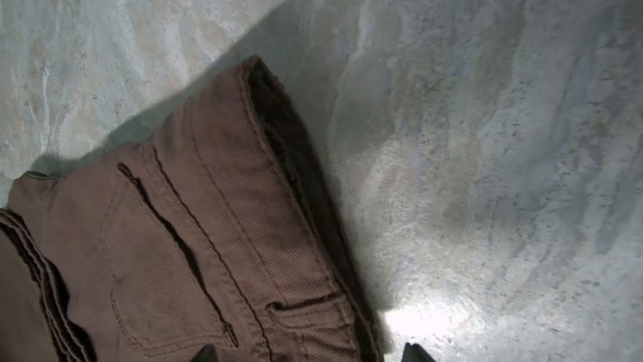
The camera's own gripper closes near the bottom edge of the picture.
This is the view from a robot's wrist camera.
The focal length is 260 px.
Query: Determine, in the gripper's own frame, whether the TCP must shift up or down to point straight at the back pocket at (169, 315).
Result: down
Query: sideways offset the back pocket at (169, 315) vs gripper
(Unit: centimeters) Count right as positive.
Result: -10.4
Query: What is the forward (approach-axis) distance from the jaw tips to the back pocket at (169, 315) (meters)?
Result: 0.084
